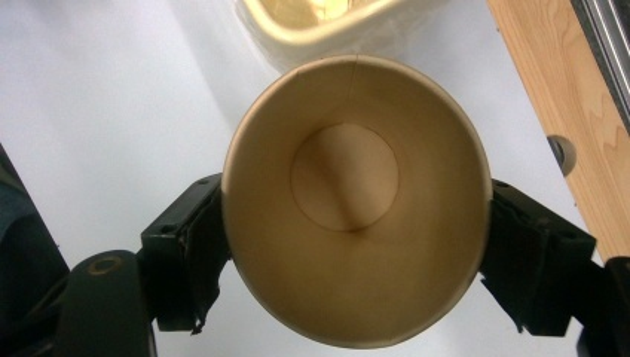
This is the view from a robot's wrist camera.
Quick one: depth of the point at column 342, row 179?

Approximately 15.3 cm.

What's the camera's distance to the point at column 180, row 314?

Approximately 6.9 cm.

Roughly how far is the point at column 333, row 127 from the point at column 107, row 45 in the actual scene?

Approximately 29.2 cm.

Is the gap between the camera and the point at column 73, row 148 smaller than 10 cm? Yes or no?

No.

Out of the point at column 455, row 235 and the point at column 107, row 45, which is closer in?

The point at column 455, row 235.

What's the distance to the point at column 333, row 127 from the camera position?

Approximately 14.9 cm.

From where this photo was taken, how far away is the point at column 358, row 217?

Approximately 15.3 cm.

